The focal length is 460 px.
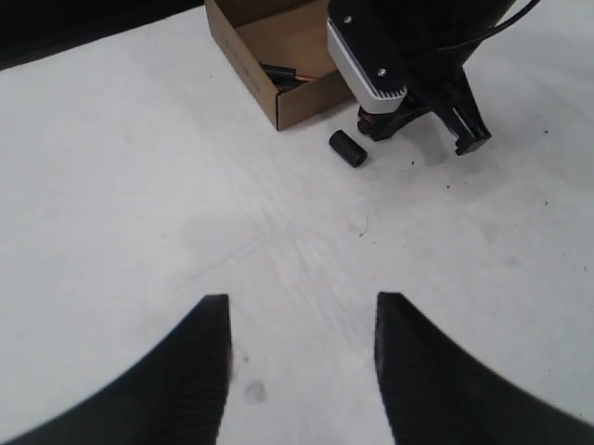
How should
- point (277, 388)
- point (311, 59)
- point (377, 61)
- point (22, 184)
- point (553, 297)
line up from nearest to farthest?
1. point (377, 61)
2. point (277, 388)
3. point (553, 297)
4. point (22, 184)
5. point (311, 59)

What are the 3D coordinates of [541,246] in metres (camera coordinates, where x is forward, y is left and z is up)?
(0.372, -0.196, -0.035)

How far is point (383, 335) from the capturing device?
0.356 feet

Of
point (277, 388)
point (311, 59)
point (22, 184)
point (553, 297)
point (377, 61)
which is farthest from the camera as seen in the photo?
point (311, 59)

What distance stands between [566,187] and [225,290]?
0.993 ft

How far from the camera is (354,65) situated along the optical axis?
28.4 cm

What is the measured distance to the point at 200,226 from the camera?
1.246 ft

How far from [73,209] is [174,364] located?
348mm

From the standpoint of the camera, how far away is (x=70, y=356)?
32.7cm

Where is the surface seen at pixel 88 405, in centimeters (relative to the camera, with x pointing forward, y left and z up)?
(7.0, 3.2, -3.1)

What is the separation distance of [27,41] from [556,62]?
1.871 ft

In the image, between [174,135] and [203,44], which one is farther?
[203,44]

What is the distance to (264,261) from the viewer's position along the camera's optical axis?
364 mm

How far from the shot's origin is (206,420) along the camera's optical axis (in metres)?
0.094

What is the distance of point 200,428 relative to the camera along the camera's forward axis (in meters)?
0.088

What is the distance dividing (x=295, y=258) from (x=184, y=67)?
24.1 cm

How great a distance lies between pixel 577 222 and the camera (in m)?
0.383

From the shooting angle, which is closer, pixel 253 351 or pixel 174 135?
pixel 253 351

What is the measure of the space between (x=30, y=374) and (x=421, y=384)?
0.327m

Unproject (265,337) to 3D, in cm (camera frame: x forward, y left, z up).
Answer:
(33.4, 2.3, -9.8)

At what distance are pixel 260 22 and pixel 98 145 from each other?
21.8 cm

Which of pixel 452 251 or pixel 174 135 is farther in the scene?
pixel 174 135

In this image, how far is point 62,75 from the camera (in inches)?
18.28
